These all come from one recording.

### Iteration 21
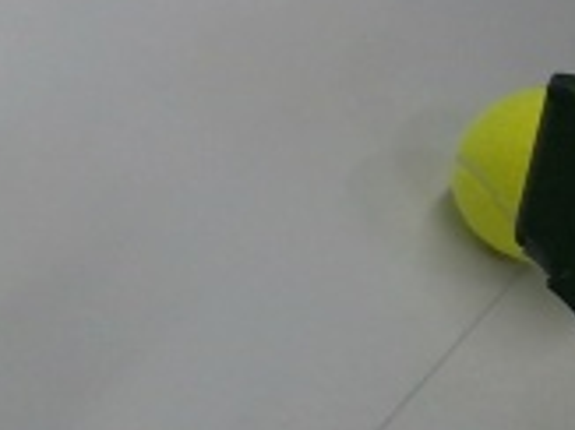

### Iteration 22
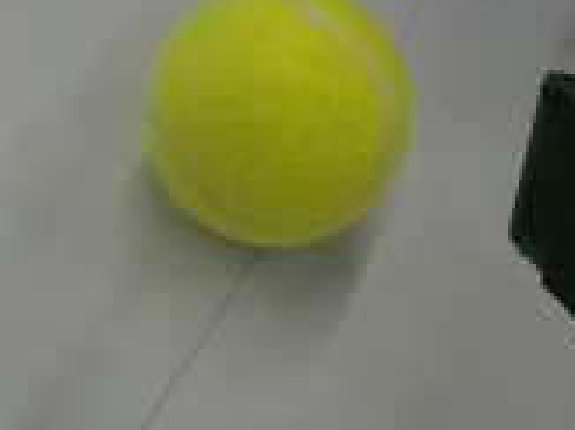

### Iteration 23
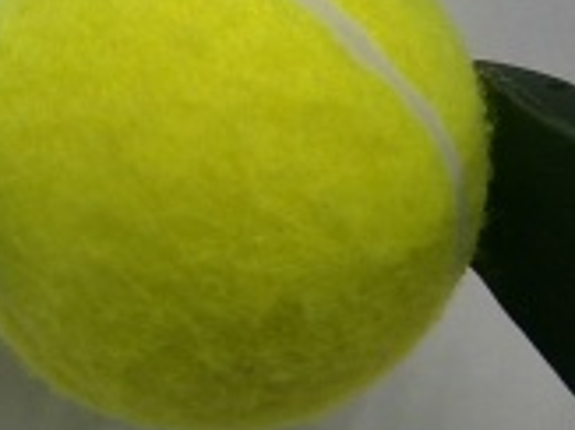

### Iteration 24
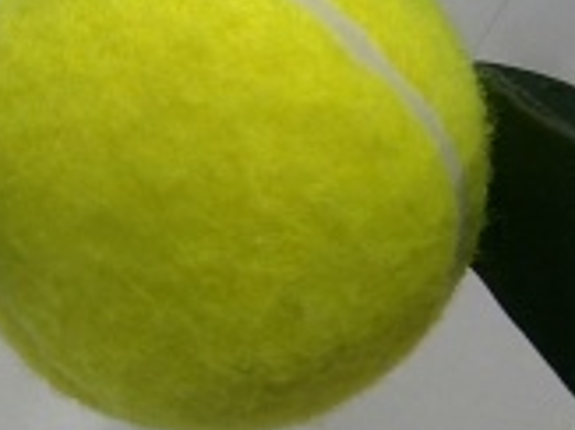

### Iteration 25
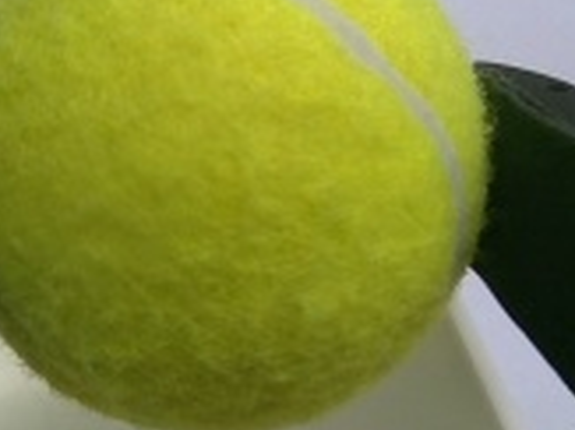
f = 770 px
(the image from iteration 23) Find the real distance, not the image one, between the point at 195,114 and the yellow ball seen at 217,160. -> I get 4 mm.
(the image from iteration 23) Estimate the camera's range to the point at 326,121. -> It's roughly 63 mm from the lens.
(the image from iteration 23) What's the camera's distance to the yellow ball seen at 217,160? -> 61 mm.
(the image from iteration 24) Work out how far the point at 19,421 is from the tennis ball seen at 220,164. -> The distance is about 161 mm.
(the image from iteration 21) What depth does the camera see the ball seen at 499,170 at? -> Estimated at 287 mm.
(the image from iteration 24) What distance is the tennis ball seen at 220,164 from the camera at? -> About 62 mm.
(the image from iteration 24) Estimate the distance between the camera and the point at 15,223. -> The camera is 68 mm from the point at 15,223.
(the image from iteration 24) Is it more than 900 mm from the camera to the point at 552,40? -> no
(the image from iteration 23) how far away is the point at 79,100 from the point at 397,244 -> My estimate is 30 mm.
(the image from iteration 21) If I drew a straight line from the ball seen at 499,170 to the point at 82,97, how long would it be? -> Around 165 mm, point to point.
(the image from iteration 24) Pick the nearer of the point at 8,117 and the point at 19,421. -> The closer one is the point at 8,117.
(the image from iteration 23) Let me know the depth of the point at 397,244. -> Estimated at 69 mm.
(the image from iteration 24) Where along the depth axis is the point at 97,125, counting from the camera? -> About 62 mm from the camera.
